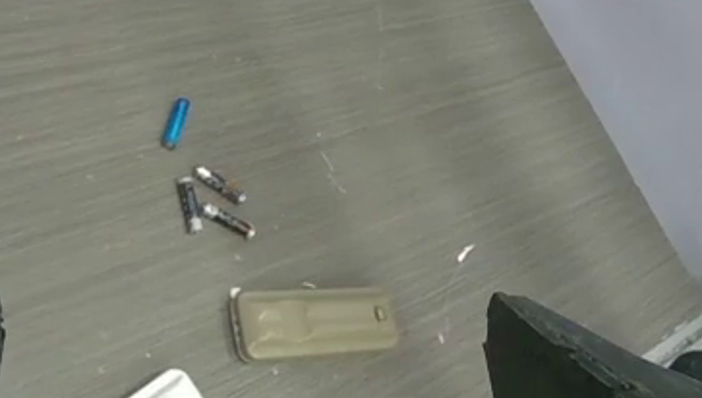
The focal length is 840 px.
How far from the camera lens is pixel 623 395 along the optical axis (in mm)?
97

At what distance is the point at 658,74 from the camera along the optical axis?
90.8 cm

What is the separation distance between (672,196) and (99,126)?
0.628 meters

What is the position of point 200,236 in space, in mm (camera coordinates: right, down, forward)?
(-111, 28, 601)

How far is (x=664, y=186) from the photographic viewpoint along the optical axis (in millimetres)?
939

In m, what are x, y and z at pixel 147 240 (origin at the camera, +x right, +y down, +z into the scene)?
(-0.143, 0.029, 0.575)

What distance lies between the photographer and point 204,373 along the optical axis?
22.02 inches

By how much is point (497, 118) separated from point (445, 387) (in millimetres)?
295

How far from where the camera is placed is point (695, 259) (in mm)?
935

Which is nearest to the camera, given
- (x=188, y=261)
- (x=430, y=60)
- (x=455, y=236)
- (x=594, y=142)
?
(x=188, y=261)

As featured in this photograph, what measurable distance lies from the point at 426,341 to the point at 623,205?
1.090ft

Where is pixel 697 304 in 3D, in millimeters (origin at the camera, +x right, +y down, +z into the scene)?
(352, 108, 902)

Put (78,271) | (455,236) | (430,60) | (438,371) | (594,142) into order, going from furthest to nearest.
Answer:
1. (594,142)
2. (430,60)
3. (455,236)
4. (438,371)
5. (78,271)

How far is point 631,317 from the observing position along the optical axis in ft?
2.737

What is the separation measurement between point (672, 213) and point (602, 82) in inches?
6.31

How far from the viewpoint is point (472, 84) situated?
847 mm

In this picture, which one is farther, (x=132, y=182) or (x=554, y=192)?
(x=554, y=192)

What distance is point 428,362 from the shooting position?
67.3cm

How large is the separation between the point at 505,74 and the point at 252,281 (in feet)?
1.326

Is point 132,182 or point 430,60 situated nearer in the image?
point 132,182

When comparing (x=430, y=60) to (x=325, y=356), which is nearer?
(x=325, y=356)

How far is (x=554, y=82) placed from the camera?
3.039ft

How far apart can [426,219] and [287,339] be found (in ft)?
0.648
